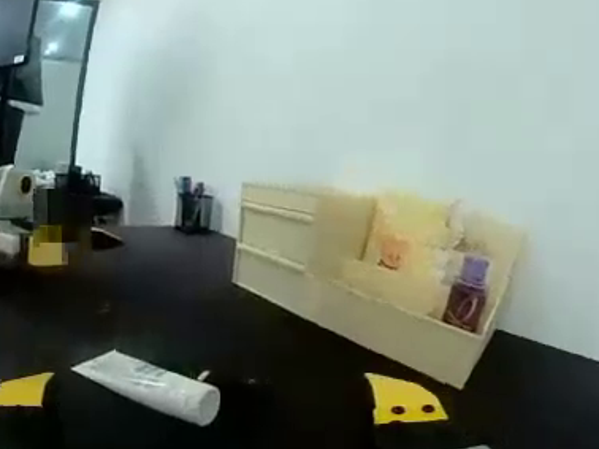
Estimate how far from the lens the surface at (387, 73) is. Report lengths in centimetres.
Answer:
52.3 centimetres
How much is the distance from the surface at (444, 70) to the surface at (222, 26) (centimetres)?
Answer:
66.1 centimetres
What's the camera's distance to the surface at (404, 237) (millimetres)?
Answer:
424 millimetres
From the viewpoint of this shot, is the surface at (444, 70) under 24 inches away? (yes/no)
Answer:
Yes
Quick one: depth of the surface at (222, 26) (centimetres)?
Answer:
82.5 centimetres
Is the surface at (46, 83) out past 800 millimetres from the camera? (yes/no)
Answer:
Yes
